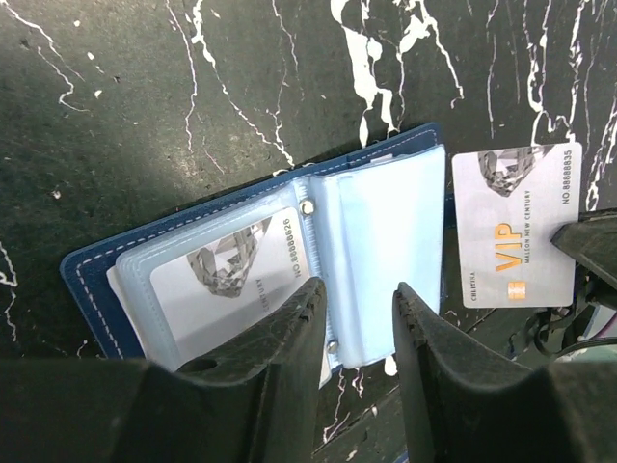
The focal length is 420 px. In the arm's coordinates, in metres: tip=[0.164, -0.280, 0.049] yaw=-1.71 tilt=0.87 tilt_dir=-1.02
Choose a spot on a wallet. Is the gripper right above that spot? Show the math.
Wallet: pixel (179, 282)
Going straight down, the gripper lands at: (310, 259)
Gap right in the picture ≈ -0.053 m
Gap up in the picture ≈ 0.012 m (as if seen from straight overhead; perspective puts the point's pixel below the landing spot)
Picture right, in the arm's axes = (cos(yaw), sin(yaw)) = (cos(-1.71), sin(-1.71)) = (-0.139, -0.990)
Picture up, in the arm's axes = (-sin(yaw), cos(yaw)) = (0.990, -0.139)
Move = gap right × picture right + gap up × picture up = -0.053 × (-0.139, -0.990) + 0.012 × (0.990, -0.139) = (0.019, 0.051) m
Target = tip + move = (0.164, -0.280) + (0.019, 0.051) = (0.183, -0.229) m
Length of the move = √(0.019² + 0.051²) = 0.054 m
Lined up (within 0.02 m)? 0.054 ≥ 0.02, so no
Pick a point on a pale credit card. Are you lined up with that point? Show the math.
Pale credit card: pixel (517, 183)
Going straight down, the gripper lands at: (310, 259)
Gap right in the picture ≈ 0.083 m
Gap up in the picture ≈ 0.026 m
Picture right, in the arm's axes = (cos(yaw), sin(yaw)) = (cos(-1.71), sin(-1.71)) = (-0.139, -0.990)
Picture up, in the arm's axes = (-sin(yaw), cos(yaw)) = (0.990, -0.139)
Move = gap right × picture right + gap up × picture up = 0.083 × (-0.139, -0.990) + 0.026 × (0.990, -0.139) = (0.014, -0.086) m
Target = tip + move = (0.164, -0.280) + (0.014, -0.086) = (0.178, -0.366) m
Length of the move = √(0.014² + (-0.086)²) = 0.087 m
Lined up (within 0.02 m)? 0.087 ≥ 0.02, so no
